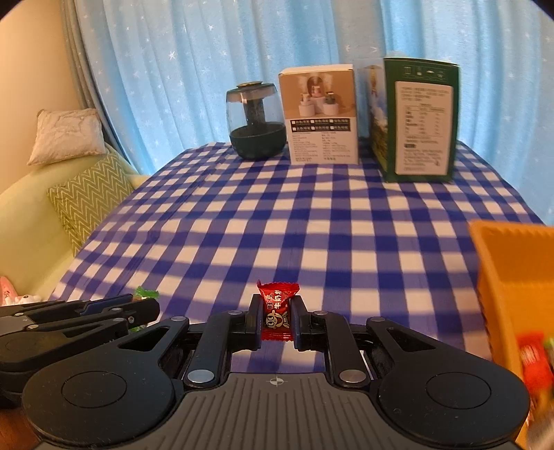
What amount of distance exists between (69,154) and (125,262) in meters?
1.076

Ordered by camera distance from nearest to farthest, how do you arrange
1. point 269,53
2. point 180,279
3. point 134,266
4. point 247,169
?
point 180,279 → point 134,266 → point 247,169 → point 269,53

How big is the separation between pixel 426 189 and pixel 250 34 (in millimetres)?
676

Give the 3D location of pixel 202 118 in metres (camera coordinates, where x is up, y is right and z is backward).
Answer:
(0.476, -0.288, -0.916)

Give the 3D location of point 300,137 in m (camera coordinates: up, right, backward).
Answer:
(0.194, 0.047, -0.466)

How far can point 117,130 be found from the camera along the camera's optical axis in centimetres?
113.5

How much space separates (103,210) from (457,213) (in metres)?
1.253

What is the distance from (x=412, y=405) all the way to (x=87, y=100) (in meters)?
1.786

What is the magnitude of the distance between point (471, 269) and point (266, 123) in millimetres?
481

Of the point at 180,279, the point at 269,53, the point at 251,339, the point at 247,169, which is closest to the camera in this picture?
the point at 251,339

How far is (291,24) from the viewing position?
557 millimetres

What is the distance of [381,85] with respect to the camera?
31.5cm

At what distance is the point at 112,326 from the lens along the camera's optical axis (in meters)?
0.109

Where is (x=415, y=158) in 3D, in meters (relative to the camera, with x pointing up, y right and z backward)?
(0.130, 0.222, -0.356)

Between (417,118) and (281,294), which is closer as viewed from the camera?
(281,294)

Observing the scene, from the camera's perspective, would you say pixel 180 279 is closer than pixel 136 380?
No

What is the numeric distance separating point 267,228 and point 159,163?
110.7cm

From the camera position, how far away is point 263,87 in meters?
0.471

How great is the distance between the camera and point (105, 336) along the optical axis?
0.335 ft

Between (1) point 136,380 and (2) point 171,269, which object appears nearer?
(1) point 136,380

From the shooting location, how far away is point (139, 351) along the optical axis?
0.062m

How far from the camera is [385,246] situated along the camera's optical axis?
0.945 feet

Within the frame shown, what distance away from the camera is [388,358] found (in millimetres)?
64
